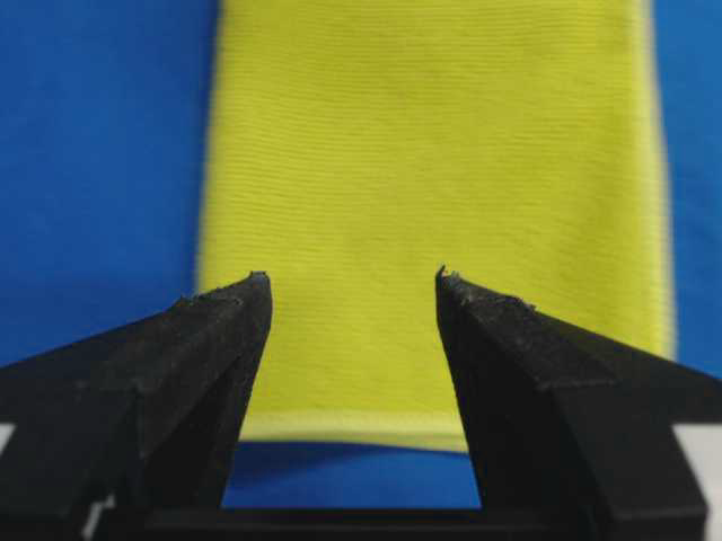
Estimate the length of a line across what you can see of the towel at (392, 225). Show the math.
Real size: about 14.5 cm
Endpoints: (201, 225), (667, 225)
Size in pixels = 667 - 201 = 466 px
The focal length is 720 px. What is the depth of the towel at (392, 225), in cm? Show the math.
Distance from the camera = focal length * real size / size in pixels = 720 * 14.5 / 466 = 22.4 cm
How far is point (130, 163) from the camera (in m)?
0.235
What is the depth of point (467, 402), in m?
0.140
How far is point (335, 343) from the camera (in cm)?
21.2
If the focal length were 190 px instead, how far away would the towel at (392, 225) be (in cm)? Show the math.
Distance from the camera = focal length * real size / size in pixels = 190 * 14.5 / 466 = 5.9 cm
